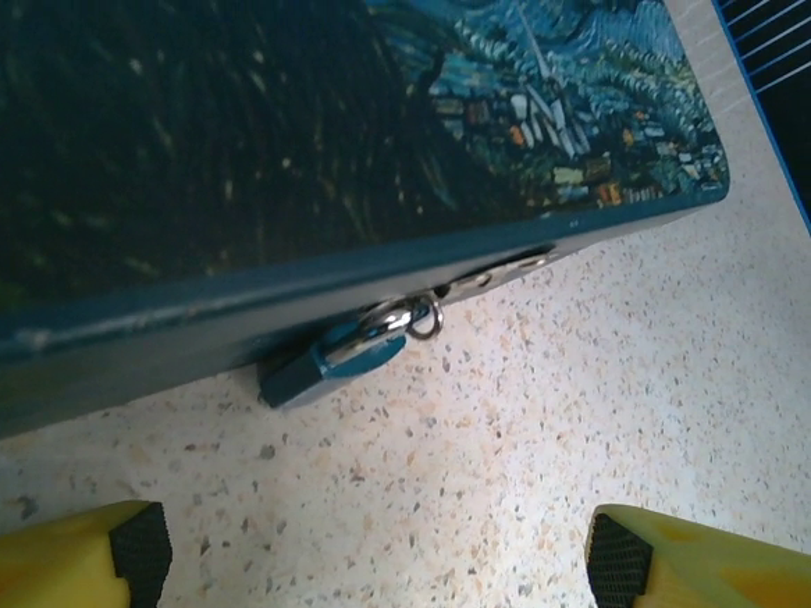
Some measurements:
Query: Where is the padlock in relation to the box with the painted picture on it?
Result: The padlock is hanging from the metal latch on the side of the box.
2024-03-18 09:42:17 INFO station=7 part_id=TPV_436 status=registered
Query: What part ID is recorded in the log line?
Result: TPV_436
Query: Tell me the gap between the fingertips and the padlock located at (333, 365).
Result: roughly 0.030 metres
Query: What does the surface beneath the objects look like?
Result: It is a pale, off-white surface covered in small brown and grey speckles.
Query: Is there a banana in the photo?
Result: No, there isn't.
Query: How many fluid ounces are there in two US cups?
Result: 16 fluid ounces
